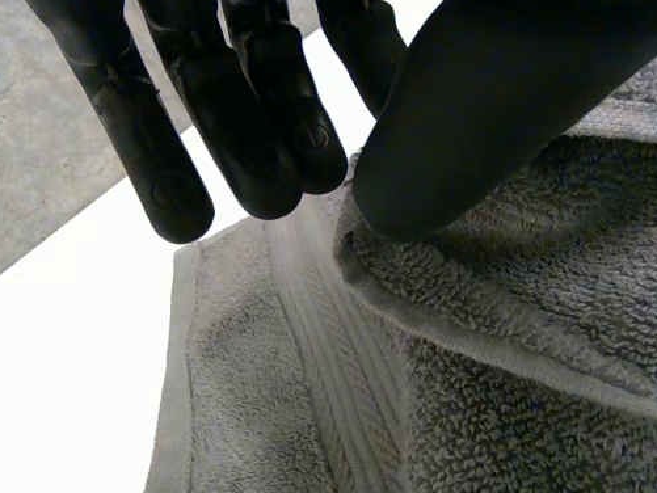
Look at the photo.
Q: Is the camera closer to point (32, 46) than to point (112, 308)? Reply YES or NO.
A: NO.
Q: Distance of point (112, 308) relative to point (43, 78)? Report lengths in m.
A: 0.28
Q: How far are point (96, 272) and point (62, 331) from each other? Report lengths in m.
A: 0.06
Q: Between point (32, 46) and point (129, 281), what's the distance? Report lengths in m.
A: 0.28
